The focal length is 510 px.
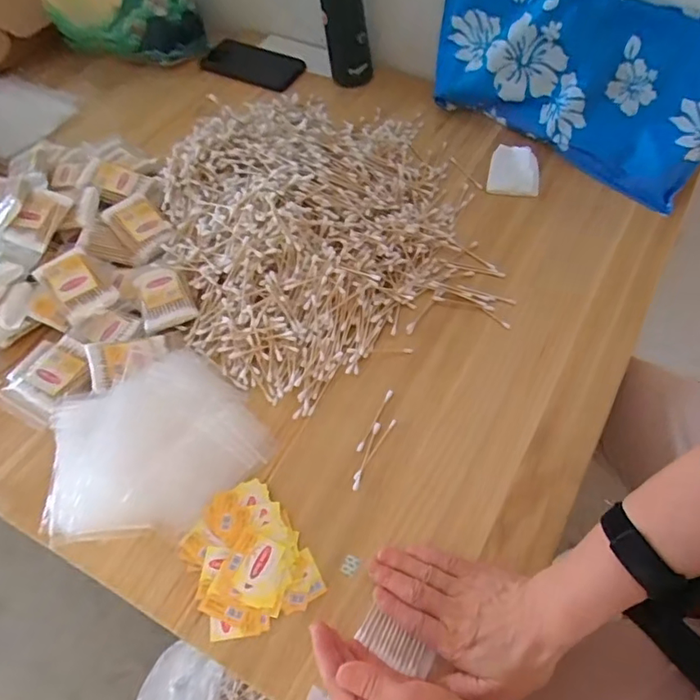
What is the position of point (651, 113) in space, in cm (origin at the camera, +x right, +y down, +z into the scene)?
(32.5, -25.4, 51.6)

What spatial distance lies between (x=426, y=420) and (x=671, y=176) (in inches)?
14.96

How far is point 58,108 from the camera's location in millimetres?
796

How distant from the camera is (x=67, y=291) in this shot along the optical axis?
0.587 meters

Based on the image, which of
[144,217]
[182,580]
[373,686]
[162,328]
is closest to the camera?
[373,686]

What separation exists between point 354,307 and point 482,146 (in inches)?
10.88

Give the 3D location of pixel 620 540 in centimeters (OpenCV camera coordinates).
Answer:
(18.0, 12.7, 31.4)

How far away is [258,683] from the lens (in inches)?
16.14

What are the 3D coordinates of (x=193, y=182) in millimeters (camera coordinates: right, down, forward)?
(-173, -190, 627)

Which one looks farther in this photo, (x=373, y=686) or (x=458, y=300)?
(x=458, y=300)

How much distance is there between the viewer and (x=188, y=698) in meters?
0.686

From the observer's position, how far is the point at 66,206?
62.4 centimetres

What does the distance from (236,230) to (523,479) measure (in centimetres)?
38.5

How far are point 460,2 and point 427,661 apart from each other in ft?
2.158

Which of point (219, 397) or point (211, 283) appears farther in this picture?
point (211, 283)

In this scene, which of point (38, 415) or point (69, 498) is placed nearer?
point (69, 498)

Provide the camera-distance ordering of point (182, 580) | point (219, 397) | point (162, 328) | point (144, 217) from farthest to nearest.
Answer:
point (144, 217)
point (162, 328)
point (219, 397)
point (182, 580)

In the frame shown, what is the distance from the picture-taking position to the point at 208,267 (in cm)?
57.5

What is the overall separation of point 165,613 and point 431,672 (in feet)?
0.750

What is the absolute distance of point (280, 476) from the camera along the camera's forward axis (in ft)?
1.594

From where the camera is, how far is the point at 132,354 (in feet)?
1.809

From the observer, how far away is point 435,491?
18.22 inches

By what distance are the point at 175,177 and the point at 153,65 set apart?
298 millimetres
